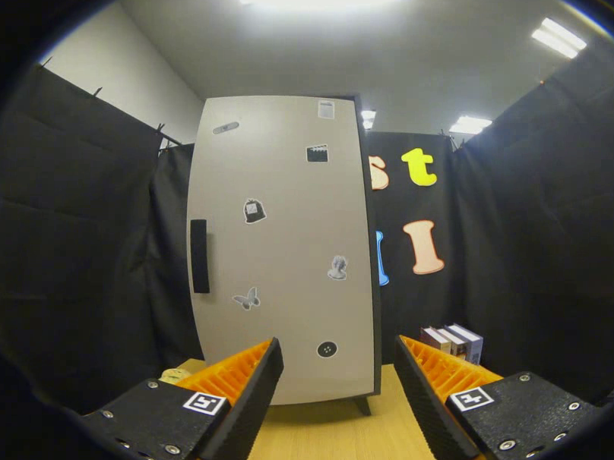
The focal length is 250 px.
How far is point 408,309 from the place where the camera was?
1.047 metres

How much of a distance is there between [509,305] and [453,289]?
365 mm

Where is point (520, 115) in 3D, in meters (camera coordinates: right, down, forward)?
(0.809, -0.538, 0.601)

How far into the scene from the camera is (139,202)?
111.2cm

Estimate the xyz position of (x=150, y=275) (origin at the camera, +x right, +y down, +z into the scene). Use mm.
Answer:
(-801, 253, 1058)

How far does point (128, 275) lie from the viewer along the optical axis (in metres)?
0.960

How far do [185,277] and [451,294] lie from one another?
1.295m

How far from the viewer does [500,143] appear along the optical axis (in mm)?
776

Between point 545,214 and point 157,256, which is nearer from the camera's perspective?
point 545,214

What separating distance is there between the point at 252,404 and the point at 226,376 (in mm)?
22

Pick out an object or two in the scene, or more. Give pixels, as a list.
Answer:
- table [333,454]
- cabinet door [295,203]

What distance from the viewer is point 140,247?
1068mm

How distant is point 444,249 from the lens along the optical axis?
3.586 ft

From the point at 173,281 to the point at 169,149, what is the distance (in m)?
0.911

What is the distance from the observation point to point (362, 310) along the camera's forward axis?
352mm

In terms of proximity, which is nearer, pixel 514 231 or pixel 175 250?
pixel 514 231

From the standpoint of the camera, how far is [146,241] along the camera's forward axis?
3.639 feet

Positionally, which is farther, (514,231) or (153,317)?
(153,317)
